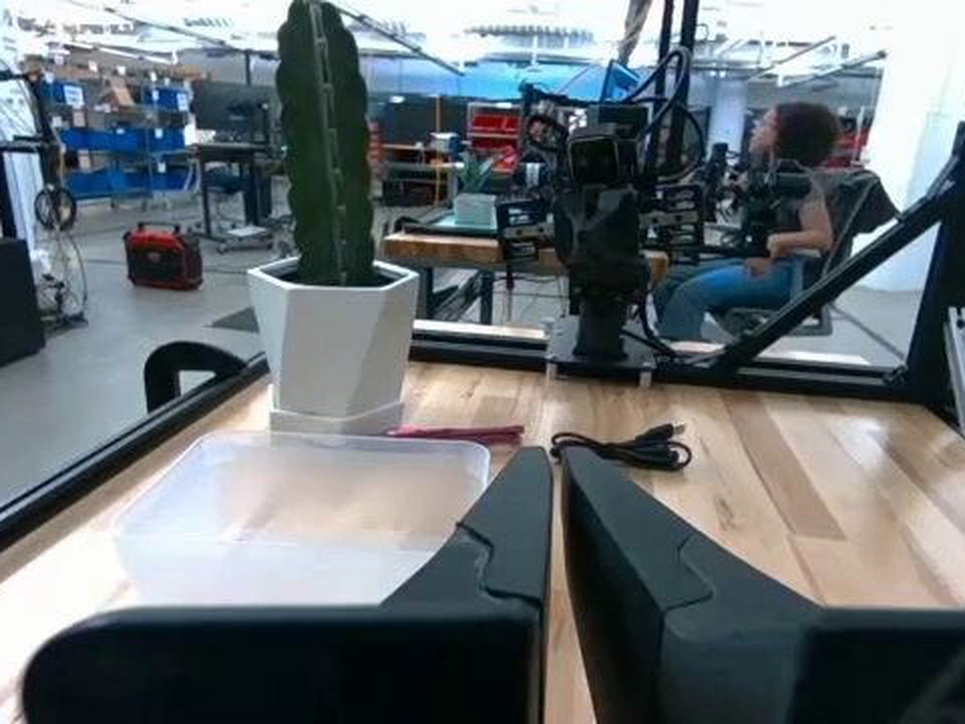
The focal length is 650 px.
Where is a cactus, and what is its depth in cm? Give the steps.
Position in the image: (316, 77)
Edge pixels: (285, 147), (367, 139)
Span in the image = sqrt((367 - 285)**2 + (147 - 139)**2) = 82 px
Actual span ~ 6.7 cm
Distance from the camera = focal length * actual span / span in the image = 650 * 6.7 / 82 = 53.1 cm
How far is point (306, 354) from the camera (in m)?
0.547
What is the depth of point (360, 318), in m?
0.537
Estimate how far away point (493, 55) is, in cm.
465.2
